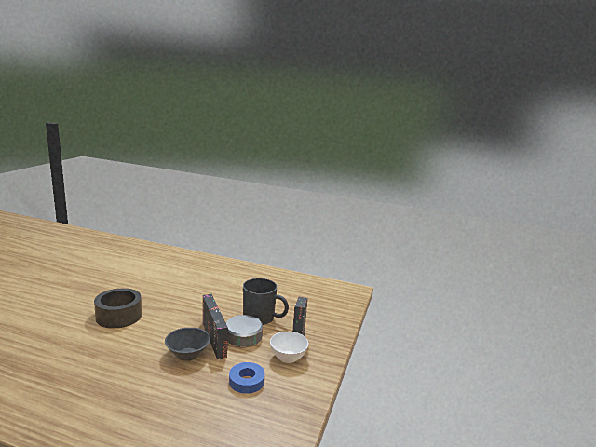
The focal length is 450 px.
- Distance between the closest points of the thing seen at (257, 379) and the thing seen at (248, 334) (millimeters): 72
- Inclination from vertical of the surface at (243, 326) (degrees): 90
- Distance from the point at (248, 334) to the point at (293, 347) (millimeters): 103
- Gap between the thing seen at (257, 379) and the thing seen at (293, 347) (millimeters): 43
